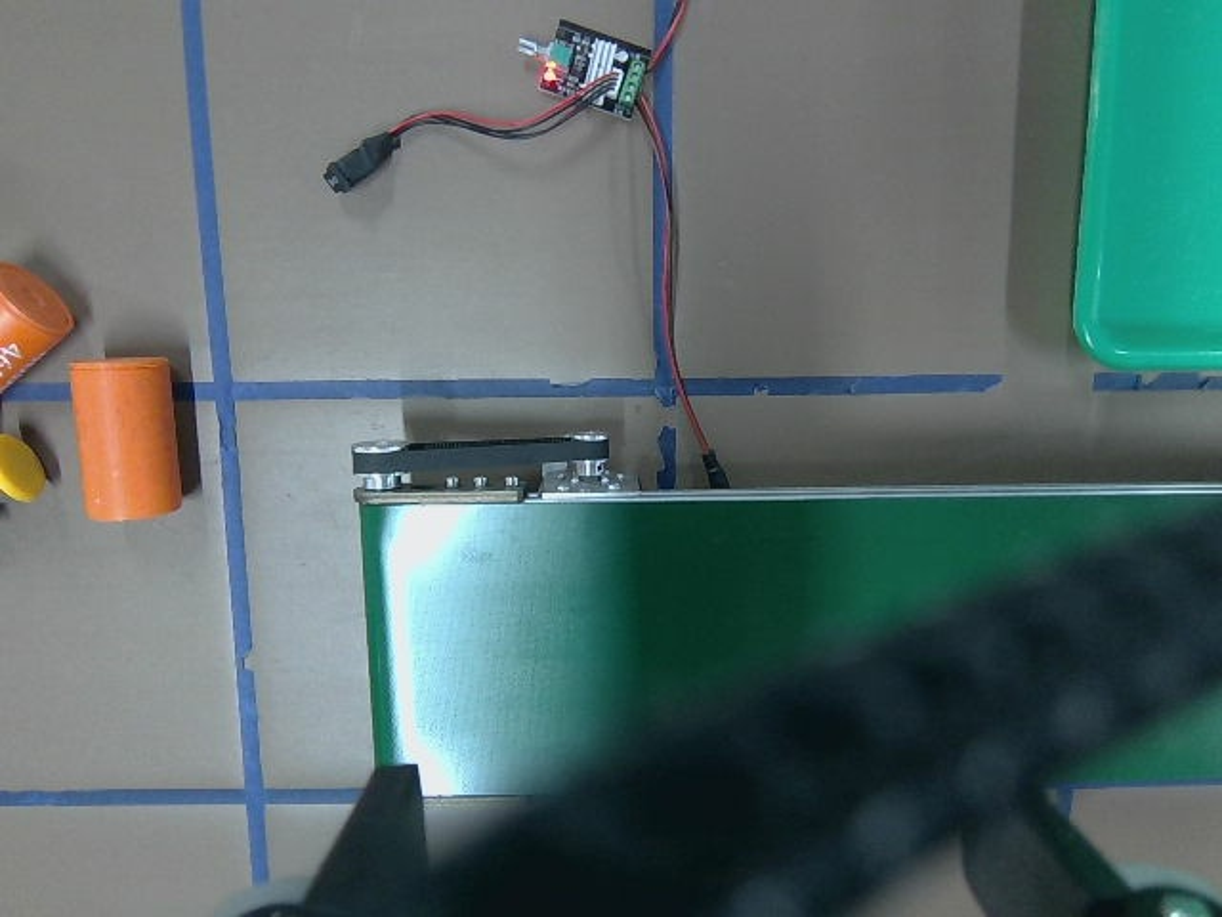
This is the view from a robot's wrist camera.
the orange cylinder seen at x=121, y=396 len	0.080 m
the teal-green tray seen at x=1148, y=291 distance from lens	0.479 m
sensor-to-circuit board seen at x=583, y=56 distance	0.450 m
